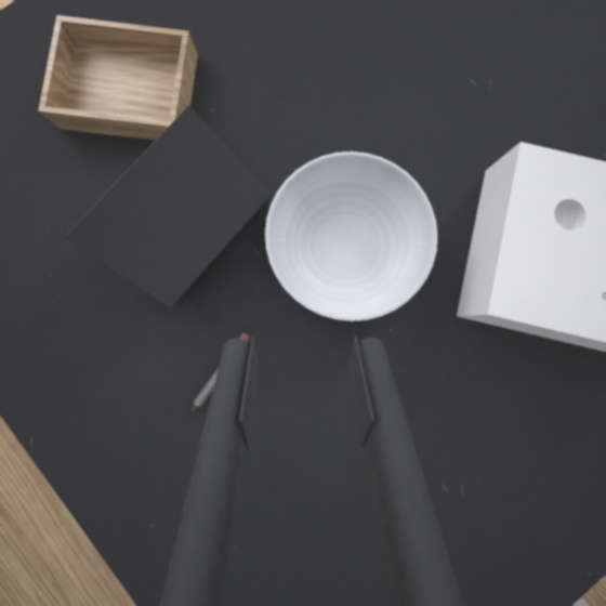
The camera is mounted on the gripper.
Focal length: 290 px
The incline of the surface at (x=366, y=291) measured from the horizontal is 33°.
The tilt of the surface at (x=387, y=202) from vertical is 52°.
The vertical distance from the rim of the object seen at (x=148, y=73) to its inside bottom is 2.4cm.
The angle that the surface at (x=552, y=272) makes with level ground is 0°.
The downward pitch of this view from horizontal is 86°.
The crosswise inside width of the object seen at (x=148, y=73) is 10.5cm.
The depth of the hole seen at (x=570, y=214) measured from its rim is 1.1cm.
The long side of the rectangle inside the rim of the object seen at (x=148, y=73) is 14.1cm.
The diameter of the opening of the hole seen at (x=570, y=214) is 3.3cm.
